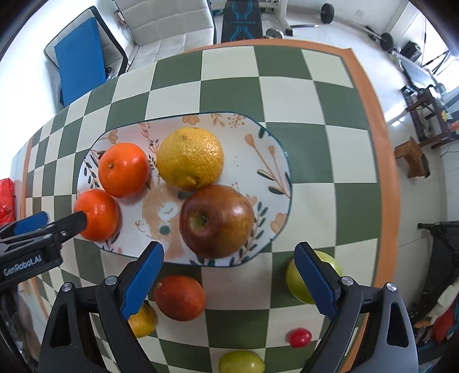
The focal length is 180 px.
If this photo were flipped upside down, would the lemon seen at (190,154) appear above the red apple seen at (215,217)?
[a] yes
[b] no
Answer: b
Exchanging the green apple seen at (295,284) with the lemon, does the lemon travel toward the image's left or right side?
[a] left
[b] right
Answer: b
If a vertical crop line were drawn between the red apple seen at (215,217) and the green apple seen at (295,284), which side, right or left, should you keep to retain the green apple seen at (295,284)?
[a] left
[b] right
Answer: b
